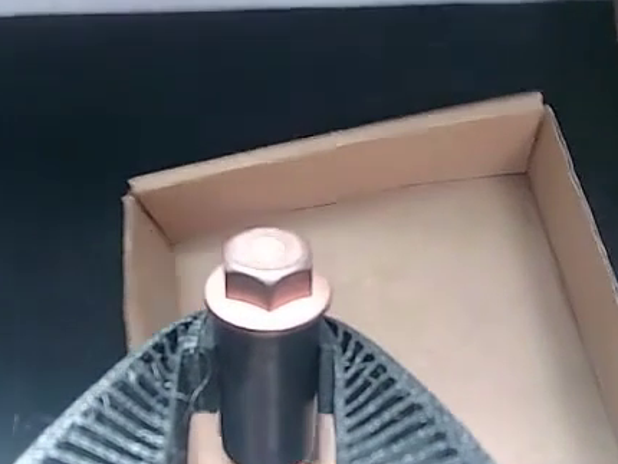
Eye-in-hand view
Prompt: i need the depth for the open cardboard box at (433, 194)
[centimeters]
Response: 26.6cm.

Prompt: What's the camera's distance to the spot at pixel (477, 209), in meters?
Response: 0.260m.

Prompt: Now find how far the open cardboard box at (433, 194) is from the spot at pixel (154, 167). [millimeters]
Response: 124mm.

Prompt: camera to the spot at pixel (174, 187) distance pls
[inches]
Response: 9.4in.

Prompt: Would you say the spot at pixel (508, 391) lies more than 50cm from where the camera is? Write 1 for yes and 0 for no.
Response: 0

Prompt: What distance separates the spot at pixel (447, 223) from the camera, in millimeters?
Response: 260mm.

